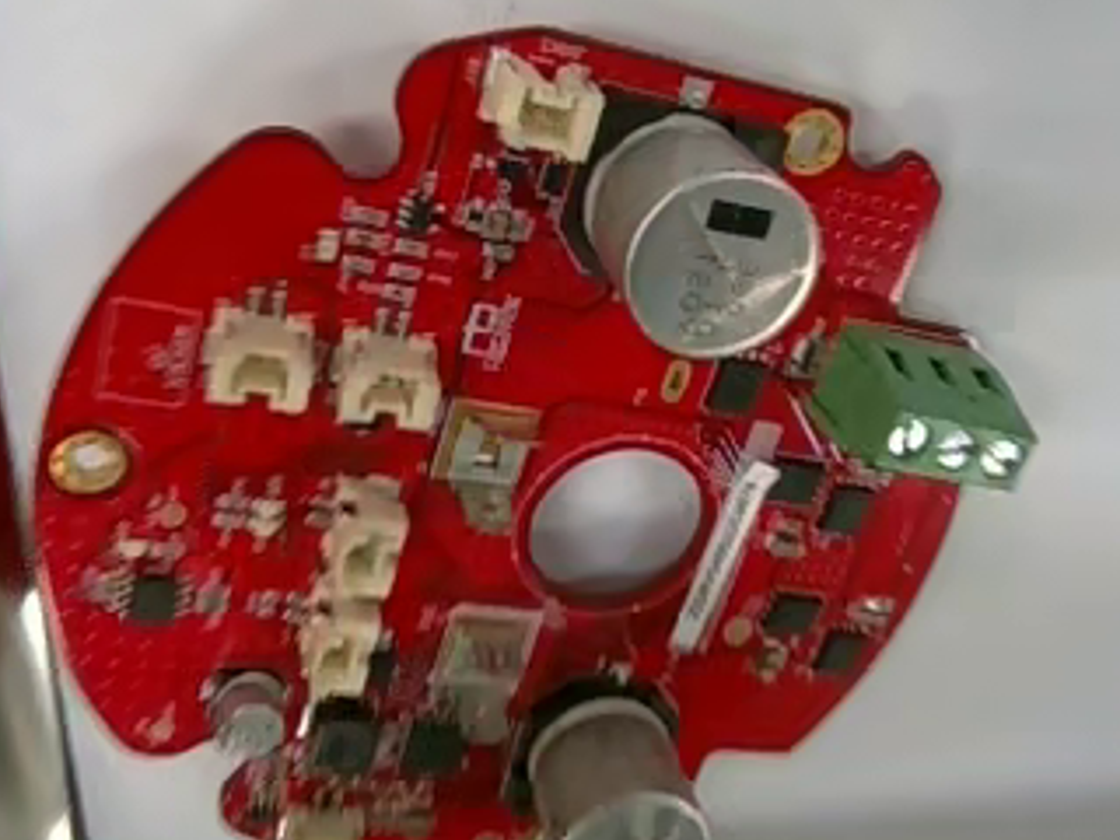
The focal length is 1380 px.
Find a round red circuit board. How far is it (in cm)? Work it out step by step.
Position in the image: (414, 460)
Edge pixels: (220, 817), (783, 93)
Size in pixels = √((783 − 220)² + (817 − 93)²) = 917 px
Physical size ≈ 9.1 cm
Depth = focal length × physical size ÷ size in pixels = 1380 × 9.1 ÷ 917 = 13.7 cm
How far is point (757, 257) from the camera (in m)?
0.106
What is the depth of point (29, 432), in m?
0.133
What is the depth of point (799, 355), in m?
0.132
